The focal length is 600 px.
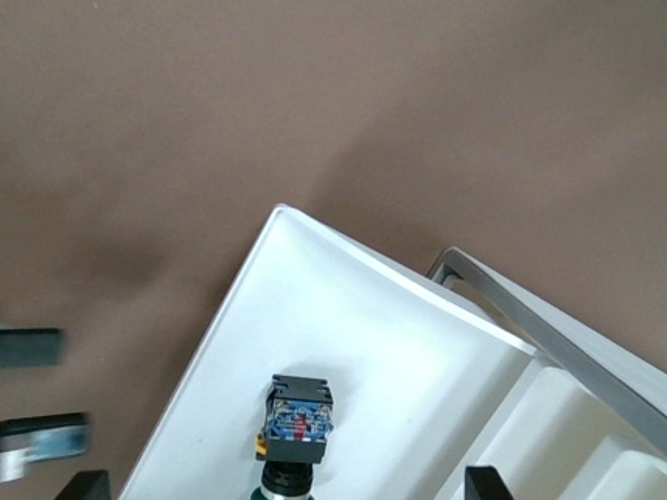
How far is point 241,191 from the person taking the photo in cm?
39.3

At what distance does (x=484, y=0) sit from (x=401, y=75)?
0.069 meters

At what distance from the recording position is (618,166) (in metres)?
0.424

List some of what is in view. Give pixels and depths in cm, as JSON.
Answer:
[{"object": "green-capped button", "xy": [291, 454], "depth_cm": 32.7}]

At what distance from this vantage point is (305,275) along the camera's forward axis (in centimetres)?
32.9

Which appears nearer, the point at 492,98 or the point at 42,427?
the point at 42,427

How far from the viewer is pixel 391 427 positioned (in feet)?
1.194

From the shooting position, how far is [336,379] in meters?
0.351

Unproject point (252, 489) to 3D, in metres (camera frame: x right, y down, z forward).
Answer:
(-0.049, 0.146, 0.362)

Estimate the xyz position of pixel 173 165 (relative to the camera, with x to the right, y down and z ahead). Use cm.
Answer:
(-10.2, -5.4, 38.2)

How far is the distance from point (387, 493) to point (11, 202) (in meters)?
0.299

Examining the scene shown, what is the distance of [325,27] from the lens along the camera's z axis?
372 millimetres

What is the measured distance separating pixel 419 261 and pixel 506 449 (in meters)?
0.160

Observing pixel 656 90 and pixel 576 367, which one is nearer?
pixel 576 367

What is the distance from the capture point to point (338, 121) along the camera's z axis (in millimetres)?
389

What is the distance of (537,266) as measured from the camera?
1.436ft

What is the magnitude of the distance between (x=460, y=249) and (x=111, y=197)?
238mm

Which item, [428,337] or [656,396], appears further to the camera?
[428,337]
